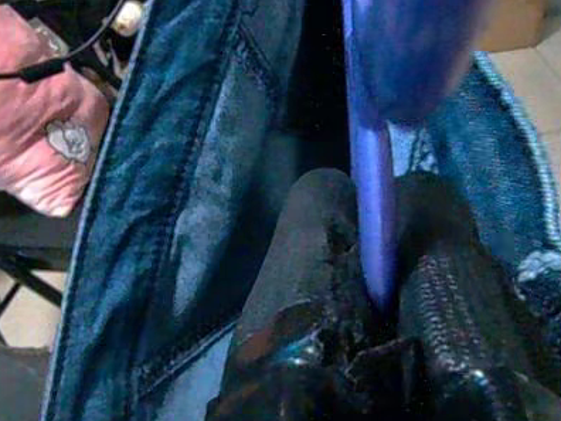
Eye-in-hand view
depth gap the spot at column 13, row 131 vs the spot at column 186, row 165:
71 cm
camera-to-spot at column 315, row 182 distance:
9 cm
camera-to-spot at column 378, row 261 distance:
7 cm
